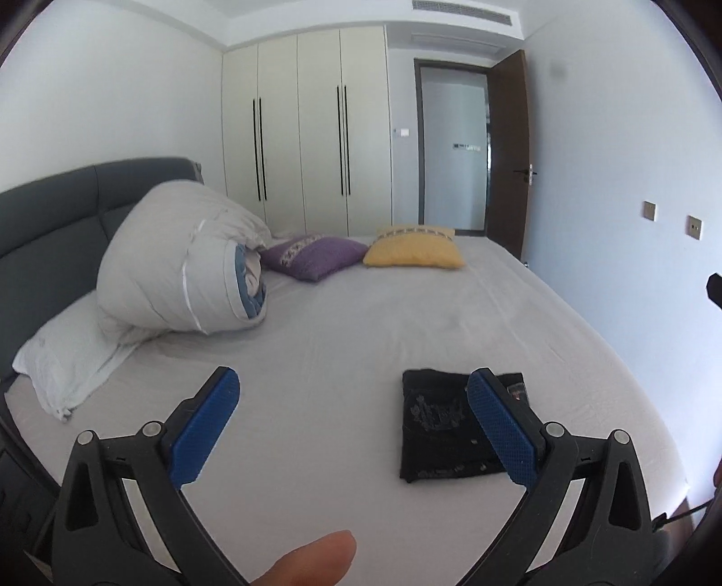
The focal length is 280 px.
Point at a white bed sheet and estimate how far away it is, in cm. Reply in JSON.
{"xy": [304, 460], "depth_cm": 42.6}
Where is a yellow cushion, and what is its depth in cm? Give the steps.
Position in the image: (400, 244)
Endpoints: (372, 245), (457, 247)
Apparent size = √((457 - 372)² + (247 - 245)²) = 85 px
Actual size ≈ 40.0 cm
Depth = focal length × actual size / apparent size = 280 × 40.0 / 85 = 131.8 cm
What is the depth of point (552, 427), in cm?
6.6
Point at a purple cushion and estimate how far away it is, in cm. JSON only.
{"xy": [314, 257], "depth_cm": 114.2}
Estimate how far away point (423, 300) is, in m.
0.951
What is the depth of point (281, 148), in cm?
225.0
